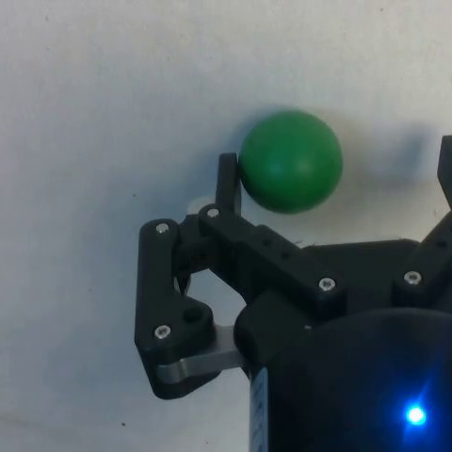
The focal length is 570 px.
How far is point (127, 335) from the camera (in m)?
0.359
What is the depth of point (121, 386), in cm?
39.4
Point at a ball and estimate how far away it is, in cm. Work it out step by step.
Pixel: (290, 160)
Opposite edges: (254, 199), (327, 125)
Size in the image = sqrt((327 - 254)^2 + (199 - 125)^2) = 104 px
Real size ≈ 4.2 cm
Depth = focal length * real size / size in the image = 570 * 4.2 / 104 = 23.0 cm
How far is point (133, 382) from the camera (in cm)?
39.2
